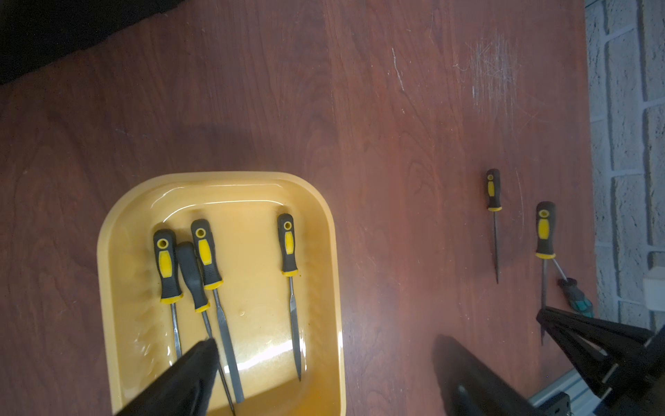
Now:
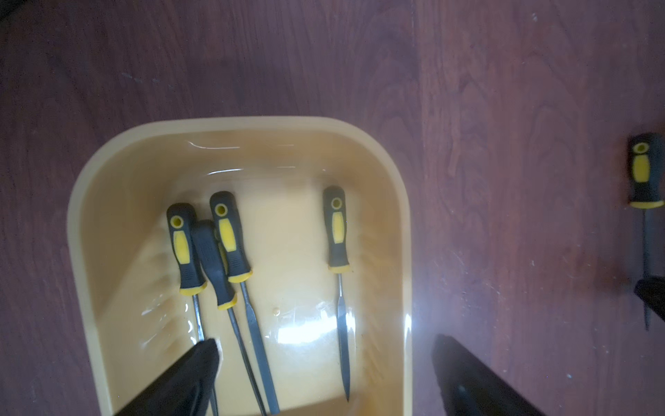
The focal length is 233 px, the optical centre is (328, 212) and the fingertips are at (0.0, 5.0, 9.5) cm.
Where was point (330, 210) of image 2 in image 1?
[283, 230]
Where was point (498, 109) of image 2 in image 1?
[388, 163]
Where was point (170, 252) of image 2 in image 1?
[154, 269]
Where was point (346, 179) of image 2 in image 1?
[294, 208]
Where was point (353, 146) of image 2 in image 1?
[298, 188]
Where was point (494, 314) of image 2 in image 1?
[398, 300]
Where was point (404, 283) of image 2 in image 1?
[335, 283]
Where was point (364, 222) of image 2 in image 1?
[308, 238]
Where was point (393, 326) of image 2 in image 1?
[332, 315]
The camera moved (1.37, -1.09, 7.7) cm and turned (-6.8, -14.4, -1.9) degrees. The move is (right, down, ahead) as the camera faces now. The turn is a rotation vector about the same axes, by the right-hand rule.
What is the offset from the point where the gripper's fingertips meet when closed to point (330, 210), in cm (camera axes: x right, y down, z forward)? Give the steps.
Match in image 1: (283, 230)
Lens distortion: small
Without the rotation = (283, 230) rotated by (6.8, 14.4, 1.9) degrees = (342, 202)
Parallax in x = 342 - 330 = 12 px
Pixels from centre = 342 - 328 = 14 px
Depth = (focal length · move right - pixels from centre · move ahead) / parallax = (233 · 1.37 - 14 · 7.7) / 12 = (319.21 - 107.8) / 12 = 211.41 / 12 = 17.6 cm
Right of the camera = (x - centre x) · depth / focal length = (330 - 328) · 17.6 / 233 = 0.2 cm
Down from the camera = (y - centre y) · depth / focal length = (210 - 212) · 17.6 / 233 = -0.2 cm
Offset = (right, down, depth) - fingertips = (0.2, -0.2, 17.6) - (0.0, 5.0, 9.5) = (0.2, -5.2, 8.1) cm
Would closing now pinch that exact spot? no
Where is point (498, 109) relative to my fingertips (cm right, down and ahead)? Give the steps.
Match in image 1: (388, 163)
Lens distortion: small
Without the rotation = (388, 163) rotated by (6.8, 14.4, 1.9) degrees = (462, 129)
Parallax in x = 462 - 498 = -36 px
Pixels from centre = 462 - 328 = 134 px
Depth = (focal length · move right - pixels from centre · move ahead) / parallax = (233 · 1.37 - 134 · 7.7) / (-36) = (319.21 - 1031.8) / (-36) = -712.59 / (-36) = 19.8 cm
Right of the camera ≈ 14.6 cm
Down from the camera ≈ -8.2 cm
Offset = (right, down, depth) - fingertips = (14.6, -8.2, 19.8) - (0.0, 5.0, 9.5) = (14.6, -13.2, 10.3) cm
Would closing now pinch that exact spot? no
